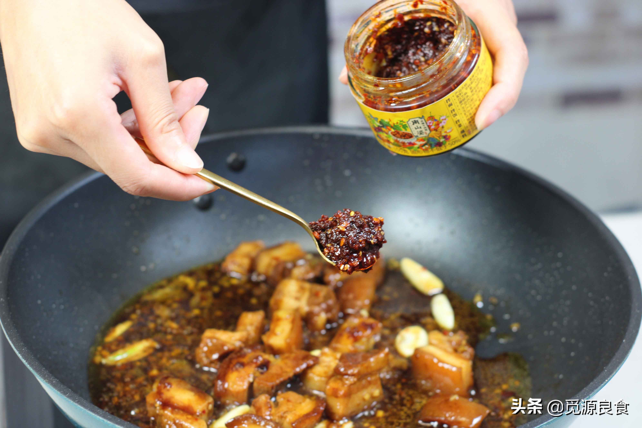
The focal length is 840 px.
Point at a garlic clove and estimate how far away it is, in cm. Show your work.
Position in the image: (420, 277)
Opposite edges: (400, 261), (440, 292)
Size in the image = sqrt((440 - 400)^2 + (292 - 261)^2) = 51 px
True size: about 3.1 cm
Depth = focal length * true size / size in the image = 840 * 3.1 / 51 = 51.1 cm
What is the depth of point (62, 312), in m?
0.465
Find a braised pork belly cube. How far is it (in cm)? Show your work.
Position in the image: (306, 302)
Opposite edges: (274, 290), (338, 314)
Size in the image = sqrt((338 - 274)^2 + (314 - 290)^2) = 68 px
True size: about 4.0 cm
Depth = focal length * true size / size in the image = 840 * 4.0 / 68 = 49.4 cm
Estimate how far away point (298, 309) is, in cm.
47.8
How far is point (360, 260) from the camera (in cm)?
41.0
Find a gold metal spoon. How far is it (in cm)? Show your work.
Position in the image: (248, 197)
Opposite edges: (136, 139), (334, 264)
Size in the image = sqrt((334 - 136)^2 + (264 - 139)^2) = 234 px
True size: about 10.9 cm
Depth = focal length * true size / size in the image = 840 * 10.9 / 234 = 39.1 cm
